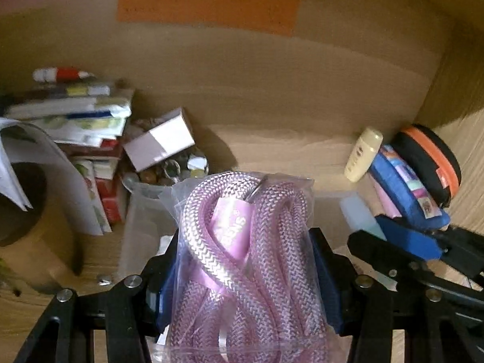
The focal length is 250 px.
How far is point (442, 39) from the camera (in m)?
0.30
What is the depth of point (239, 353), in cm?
8.2
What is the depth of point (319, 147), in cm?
40.5
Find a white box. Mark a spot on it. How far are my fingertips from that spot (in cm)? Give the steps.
Where the fingertips would meet: at (249, 236), depth ~ 13.1 cm
White box: at (161, 145), depth ~ 24.2 cm
Forward = object depth - fingertip depth = 24.2 - 13.1 = 11.1 cm
Right of the fingertips ~ -9.1 cm
Down from the fingertips ~ -6.3 cm
Total distance = sqrt(forward**2 + right**2 + down**2) = sqrt(11.1**2 + (-9.1)**2 + (-6.3)**2) = 15.7 cm
